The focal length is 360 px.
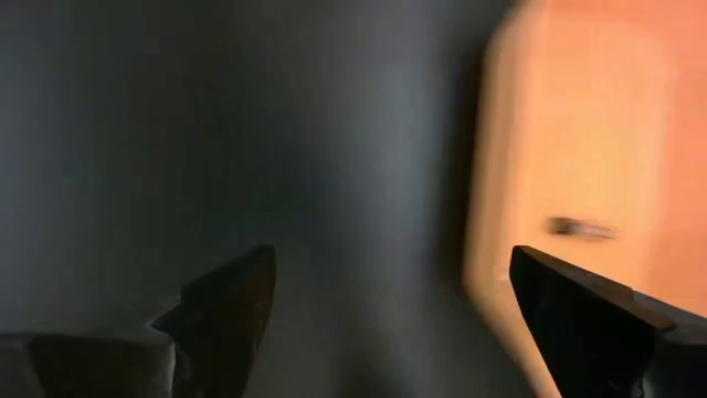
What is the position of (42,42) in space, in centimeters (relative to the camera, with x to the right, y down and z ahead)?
(-24.3, -12.2, 27.1)

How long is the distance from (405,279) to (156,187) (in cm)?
21.3

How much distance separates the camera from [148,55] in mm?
278

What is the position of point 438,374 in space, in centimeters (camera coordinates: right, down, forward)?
(6.7, 14.6, 30.0)

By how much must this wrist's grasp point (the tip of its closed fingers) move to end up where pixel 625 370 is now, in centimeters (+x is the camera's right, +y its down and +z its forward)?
(3.9, 1.3, -4.4)

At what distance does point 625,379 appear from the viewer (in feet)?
0.213

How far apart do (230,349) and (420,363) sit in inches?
10.12

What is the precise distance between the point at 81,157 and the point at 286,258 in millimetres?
175

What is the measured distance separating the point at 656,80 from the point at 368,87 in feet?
0.817

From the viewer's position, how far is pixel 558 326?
0.082m

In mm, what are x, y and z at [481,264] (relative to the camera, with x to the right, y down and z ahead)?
(105, 54, 304)

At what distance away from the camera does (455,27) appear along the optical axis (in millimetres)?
312

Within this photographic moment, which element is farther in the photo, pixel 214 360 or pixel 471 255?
pixel 471 255

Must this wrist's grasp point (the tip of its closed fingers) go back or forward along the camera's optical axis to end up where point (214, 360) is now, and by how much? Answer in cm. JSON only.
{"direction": "back", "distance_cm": 3.9}

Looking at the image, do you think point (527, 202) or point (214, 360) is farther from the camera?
point (527, 202)

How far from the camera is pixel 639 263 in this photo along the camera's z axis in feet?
1.028

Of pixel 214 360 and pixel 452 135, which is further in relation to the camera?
pixel 452 135

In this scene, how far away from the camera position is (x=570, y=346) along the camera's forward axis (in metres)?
0.079

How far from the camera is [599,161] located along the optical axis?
1.025 feet

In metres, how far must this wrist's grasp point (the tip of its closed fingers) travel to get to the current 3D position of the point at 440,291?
0.209

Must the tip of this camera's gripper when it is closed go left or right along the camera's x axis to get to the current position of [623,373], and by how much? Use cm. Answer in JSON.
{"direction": "right", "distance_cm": 3.9}

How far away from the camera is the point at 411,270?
0.299 m

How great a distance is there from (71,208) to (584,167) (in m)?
0.422

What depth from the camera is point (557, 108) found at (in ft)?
1.012

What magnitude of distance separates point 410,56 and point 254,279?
0.888ft
